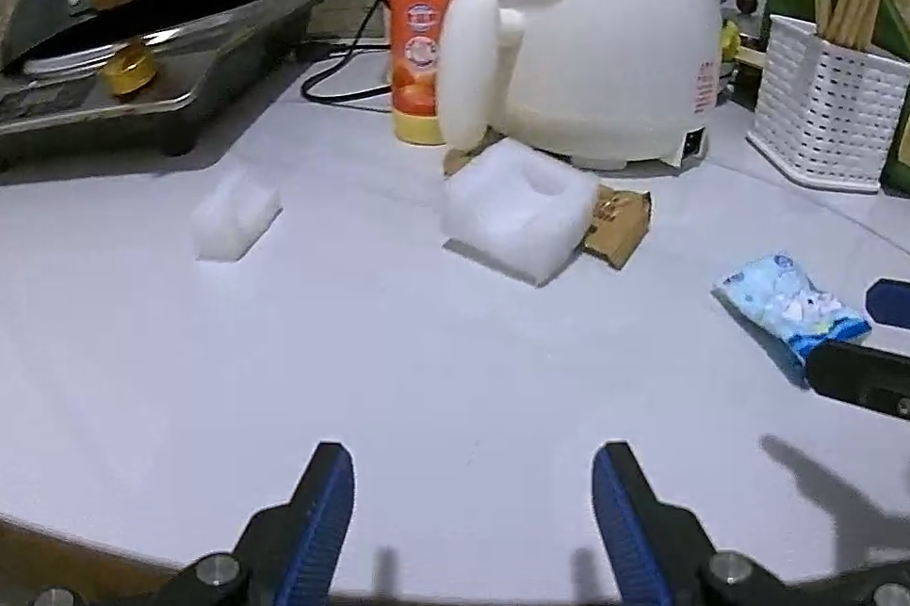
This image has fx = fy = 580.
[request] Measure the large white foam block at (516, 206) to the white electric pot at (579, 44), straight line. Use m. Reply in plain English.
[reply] Straight-line distance, the large white foam block at (516, 206) to the white electric pot at (579, 44): 0.120 m.
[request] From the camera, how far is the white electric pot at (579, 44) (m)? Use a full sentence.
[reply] Along the camera's viewing axis, the white electric pot at (579, 44) is 0.312 m out.
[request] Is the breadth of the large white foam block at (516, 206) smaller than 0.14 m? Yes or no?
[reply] Yes.
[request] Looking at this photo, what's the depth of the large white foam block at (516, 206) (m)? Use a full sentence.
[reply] The camera sees the large white foam block at (516, 206) at a depth of 0.274 m.
